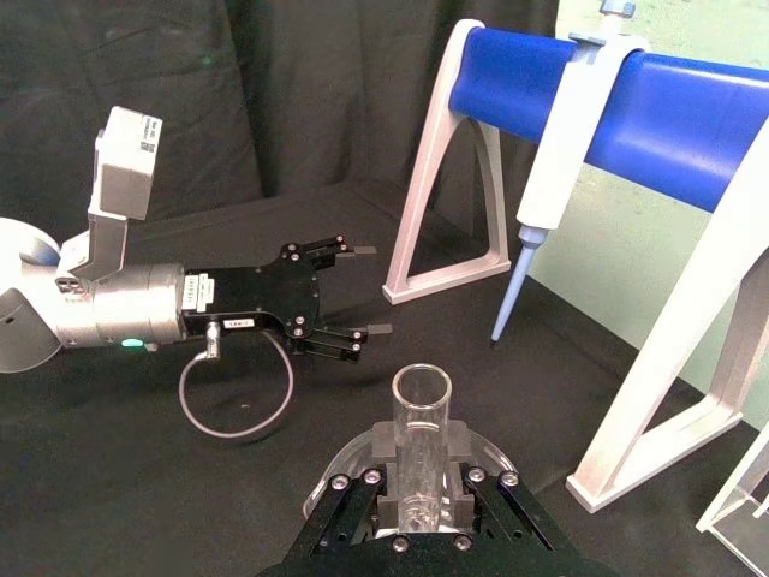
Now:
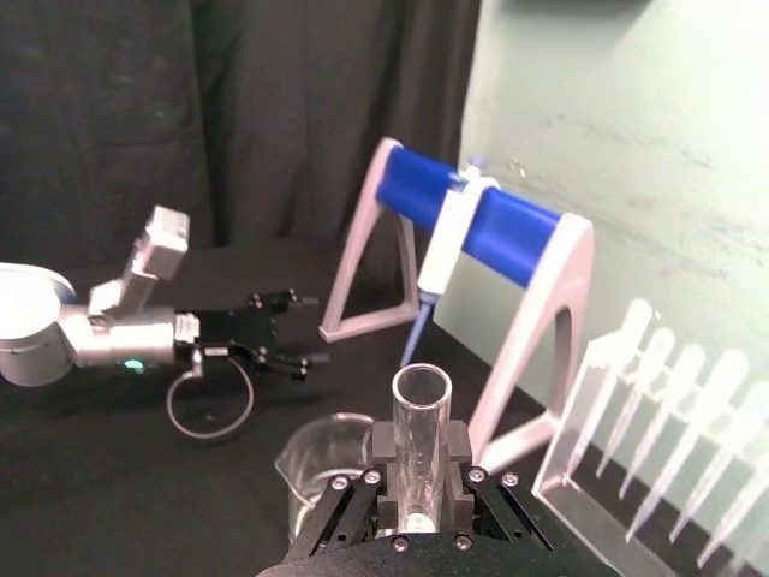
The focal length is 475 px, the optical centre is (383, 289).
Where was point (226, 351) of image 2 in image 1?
[252, 323]
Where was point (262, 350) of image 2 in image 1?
[299, 320]
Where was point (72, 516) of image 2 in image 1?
[65, 540]
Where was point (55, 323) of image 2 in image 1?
[15, 291]
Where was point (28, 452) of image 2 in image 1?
[27, 450]
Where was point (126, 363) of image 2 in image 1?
[123, 342]
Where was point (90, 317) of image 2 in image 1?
[59, 282]
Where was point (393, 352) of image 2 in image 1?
[480, 317]
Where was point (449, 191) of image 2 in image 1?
[570, 64]
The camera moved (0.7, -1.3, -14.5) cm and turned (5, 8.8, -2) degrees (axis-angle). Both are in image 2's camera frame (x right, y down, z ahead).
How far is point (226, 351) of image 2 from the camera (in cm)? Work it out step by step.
Match in image 1: (252, 323)
Lens distortion: small
Without the rotation = (252, 323) rotated by (-5, -8.8, 2) degrees = (166, 362)
Shift in x = 166 − 226 = -60 px
Pixels from centre = 166 − 383 = -217 px
Depth = (focal length × move right − pixels from centre × move ahead) ÷ shift = (475 × 0.7 − (-217) × (-14.5)) ÷ (-60) = (332.5 − 3146.5) ÷ (-60) = -2814 ÷ (-60) = 46.9 cm
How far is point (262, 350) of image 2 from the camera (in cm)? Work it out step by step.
Match in image 1: (299, 320)
Lens distortion: small
Without the rotation = (299, 320) rotated by (-5, -8.8, 2) degrees = (218, 360)
Shift in x = 218 − 262 = -44 px
Pixels from centre = 218 − 383 = -165 px
Depth = (focal length × move right − pixels from centre × move ahead) ÷ shift = (475 × 0.7 − (-165) × (-14.5)) ÷ (-44) = (332.5 − 2392.5) ÷ (-44) = -2060 ÷ (-44) = 46.8 cm
